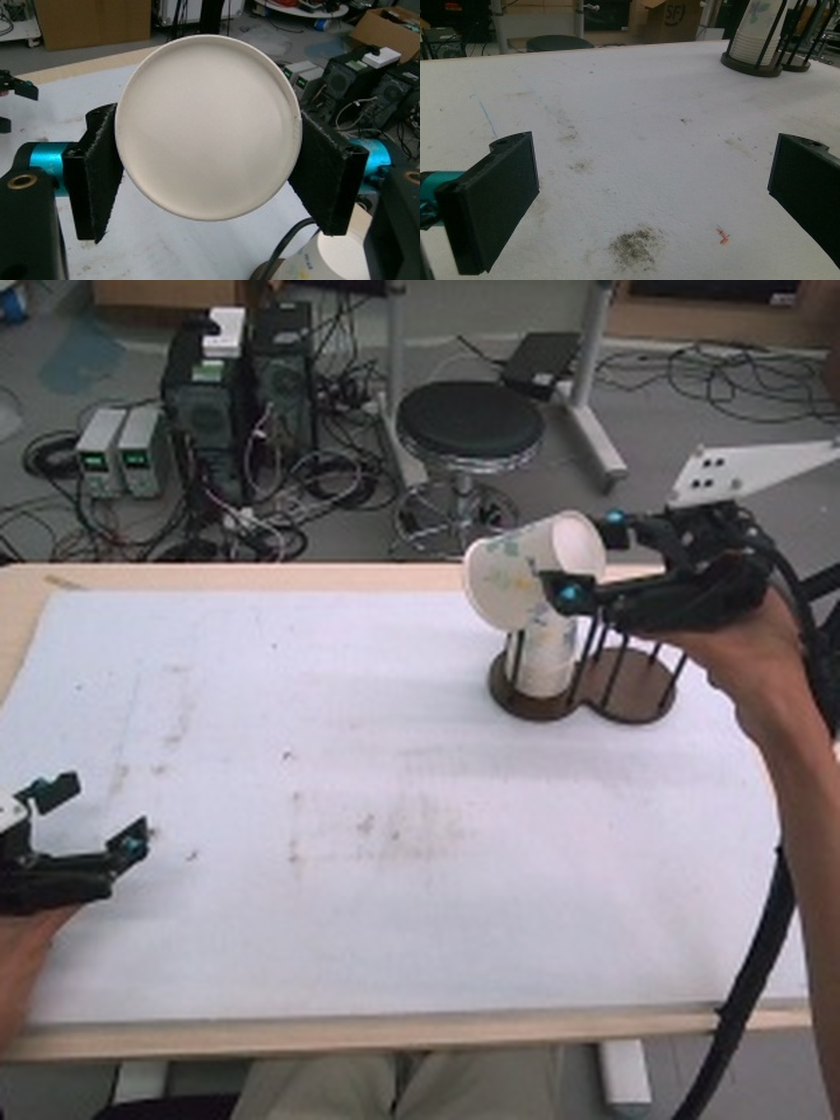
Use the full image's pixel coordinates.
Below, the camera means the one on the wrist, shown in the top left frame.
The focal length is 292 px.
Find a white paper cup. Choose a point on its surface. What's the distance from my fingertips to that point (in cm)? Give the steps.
Where the fingertips would meet: pixel (202, 157), depth: about 11.2 cm
White paper cup: pixel (207, 125), depth: about 9.6 cm
Forward = object depth - fingertip depth = 9.6 - 11.2 = -1.6 cm
Right of the fingertips: about 0.1 cm
Down from the fingertips: about -1.1 cm
Distance = sqrt(forward^2 + right^2 + down^2) = sqrt((-1.6)^2 + 0.1^2 + (-1.1)^2) = 1.9 cm
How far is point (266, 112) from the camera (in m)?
0.10
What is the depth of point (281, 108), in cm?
9.6
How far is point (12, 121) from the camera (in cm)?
52.4
